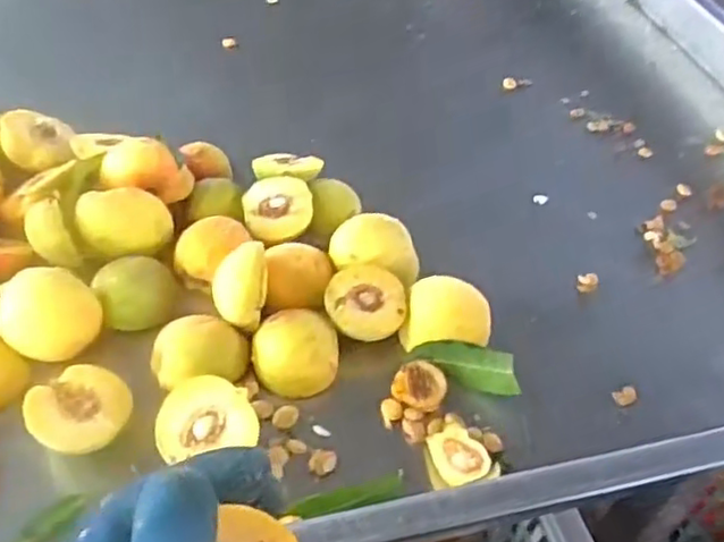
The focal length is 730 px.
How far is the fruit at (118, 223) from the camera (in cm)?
51.9
